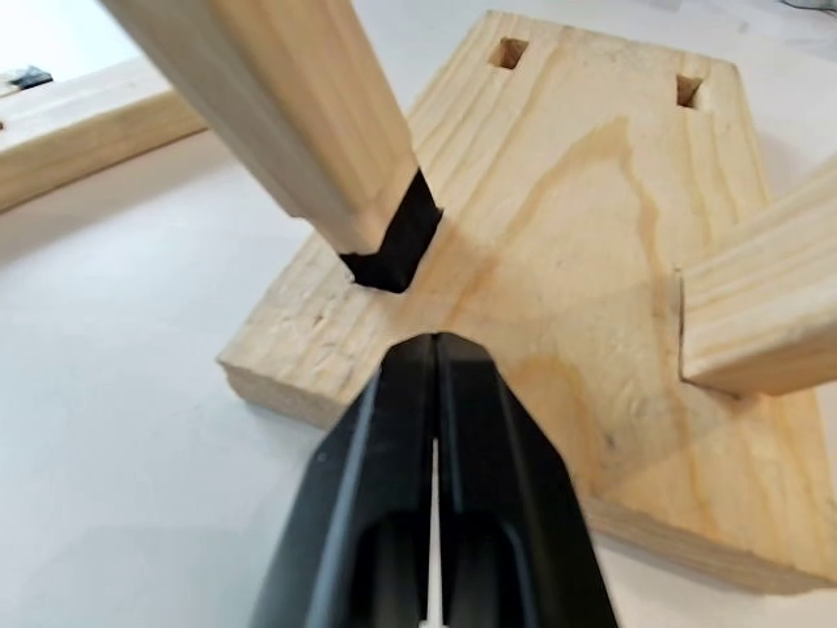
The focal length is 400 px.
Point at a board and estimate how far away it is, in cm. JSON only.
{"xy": [66, 130], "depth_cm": 13.9}
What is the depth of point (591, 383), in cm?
10.0
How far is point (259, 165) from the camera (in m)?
0.078
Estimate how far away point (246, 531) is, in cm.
9.1
